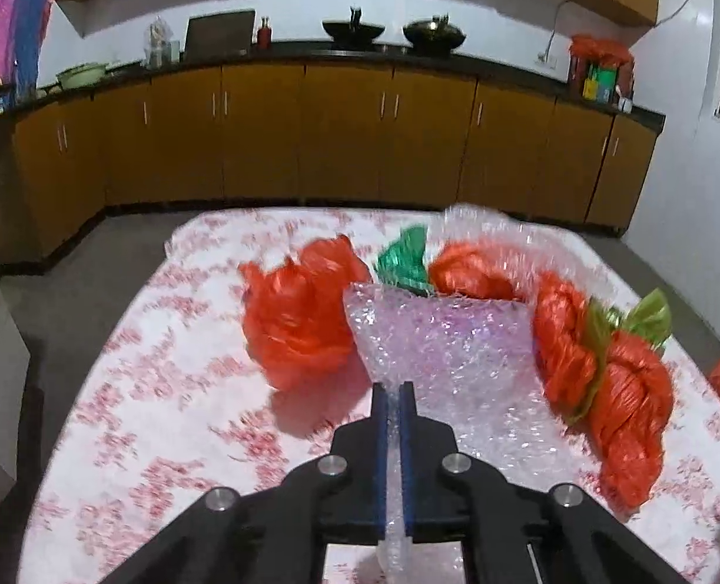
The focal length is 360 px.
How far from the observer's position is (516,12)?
1521mm

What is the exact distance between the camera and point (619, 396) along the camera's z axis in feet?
0.564

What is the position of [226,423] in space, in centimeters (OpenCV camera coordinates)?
(-8.2, 7.8, 19.8)

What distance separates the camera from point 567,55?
5.372 ft

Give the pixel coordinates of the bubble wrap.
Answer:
(454,345)

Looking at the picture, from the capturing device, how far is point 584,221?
174.2 centimetres

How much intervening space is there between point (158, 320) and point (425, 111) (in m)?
1.498

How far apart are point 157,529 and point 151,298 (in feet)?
0.703

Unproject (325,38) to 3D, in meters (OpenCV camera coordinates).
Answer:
(-0.223, -1.417, 1.654)

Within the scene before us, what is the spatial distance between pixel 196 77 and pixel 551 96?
64.31 inches

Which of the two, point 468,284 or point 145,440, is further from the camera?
point 468,284

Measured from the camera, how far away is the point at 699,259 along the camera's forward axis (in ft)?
3.894

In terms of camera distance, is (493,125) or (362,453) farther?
(493,125)

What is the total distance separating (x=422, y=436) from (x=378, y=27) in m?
1.839

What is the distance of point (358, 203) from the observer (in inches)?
67.57

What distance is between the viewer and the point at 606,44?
1434 millimetres

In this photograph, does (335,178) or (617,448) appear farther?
(335,178)

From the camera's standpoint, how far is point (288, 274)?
0.187m
